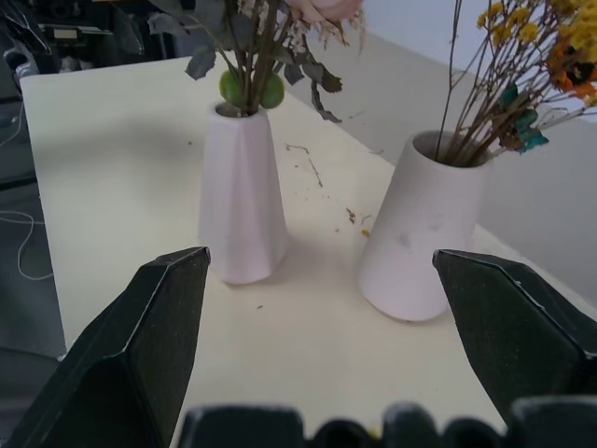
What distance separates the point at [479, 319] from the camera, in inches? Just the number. 3.2
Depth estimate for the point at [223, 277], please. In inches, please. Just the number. 12.5
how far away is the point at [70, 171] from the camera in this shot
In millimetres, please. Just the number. 432
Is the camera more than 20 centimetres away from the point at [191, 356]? no
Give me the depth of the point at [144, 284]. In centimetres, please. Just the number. 7.2
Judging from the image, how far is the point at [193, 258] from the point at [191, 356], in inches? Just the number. 0.9
